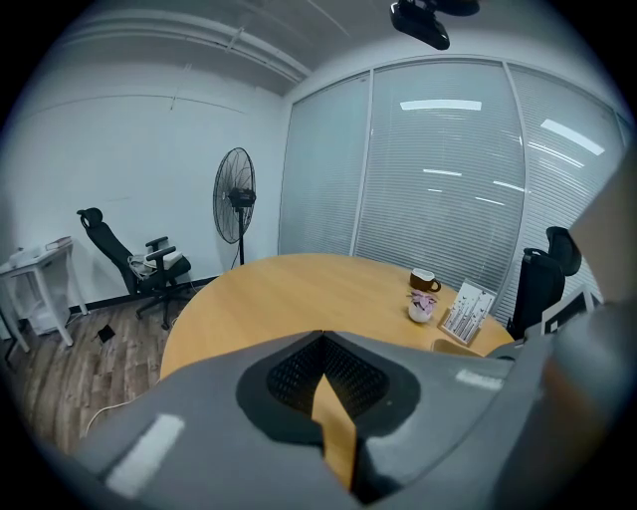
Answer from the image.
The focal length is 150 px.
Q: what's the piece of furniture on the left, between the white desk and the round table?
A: black office chair
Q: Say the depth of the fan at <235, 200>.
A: 1.008m
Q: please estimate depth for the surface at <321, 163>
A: 1.232m
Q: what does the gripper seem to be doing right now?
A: It seems to be approaching the items on the round wooden table, with nothing clearly gripped yet.
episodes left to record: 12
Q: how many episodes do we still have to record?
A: There are 12 episodes left to record.
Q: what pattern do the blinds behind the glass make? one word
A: stripes
